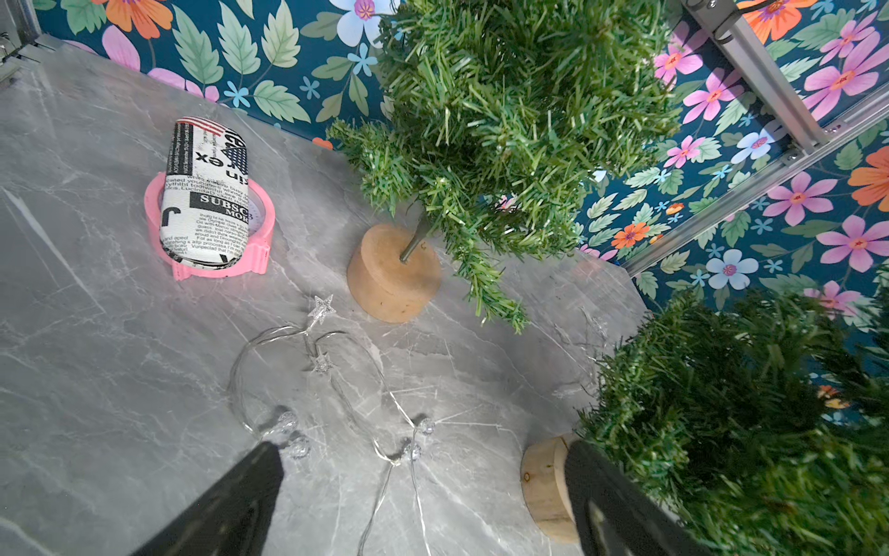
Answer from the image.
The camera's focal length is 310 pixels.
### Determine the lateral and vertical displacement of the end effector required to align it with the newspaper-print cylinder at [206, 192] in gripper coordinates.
187 millimeters left; 32 millimeters up

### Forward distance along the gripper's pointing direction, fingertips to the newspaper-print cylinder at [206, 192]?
About 202 millimeters

